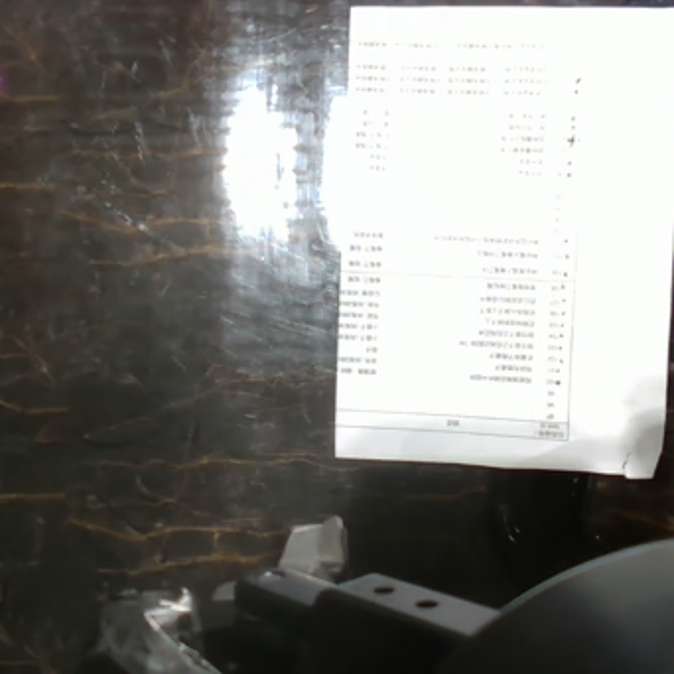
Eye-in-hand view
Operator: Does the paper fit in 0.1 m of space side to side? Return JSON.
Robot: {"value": false}
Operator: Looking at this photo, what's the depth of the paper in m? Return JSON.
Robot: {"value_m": 0.415}
